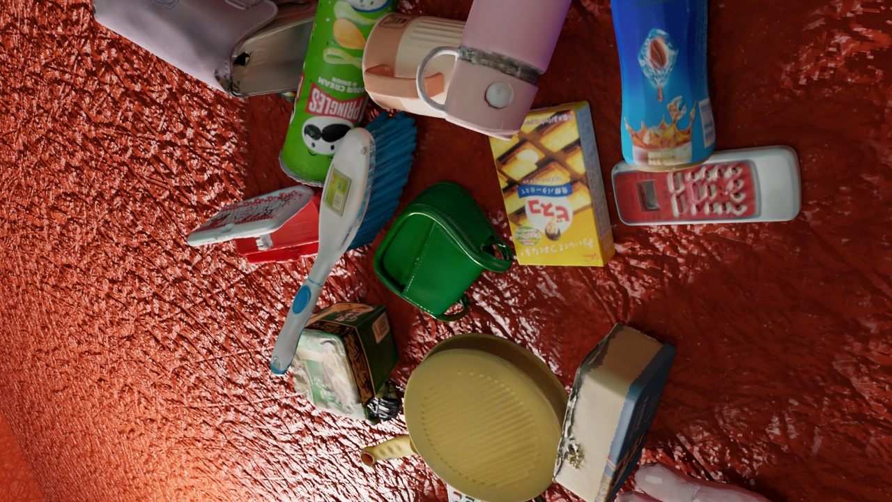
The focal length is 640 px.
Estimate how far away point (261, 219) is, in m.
0.740
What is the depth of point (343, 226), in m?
0.638
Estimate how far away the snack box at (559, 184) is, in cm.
56.0
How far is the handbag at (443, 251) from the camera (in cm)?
65.3
